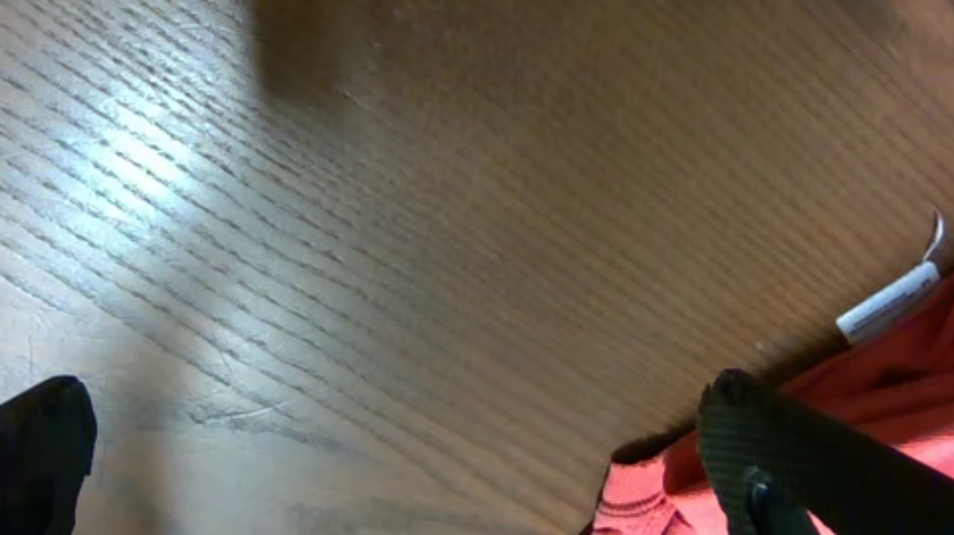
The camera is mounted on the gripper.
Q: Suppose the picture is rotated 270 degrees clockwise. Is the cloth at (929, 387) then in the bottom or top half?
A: top
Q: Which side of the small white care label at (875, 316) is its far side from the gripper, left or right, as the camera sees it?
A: right
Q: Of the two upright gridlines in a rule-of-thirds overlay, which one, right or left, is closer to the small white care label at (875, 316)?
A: right
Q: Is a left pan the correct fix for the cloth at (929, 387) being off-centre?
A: no
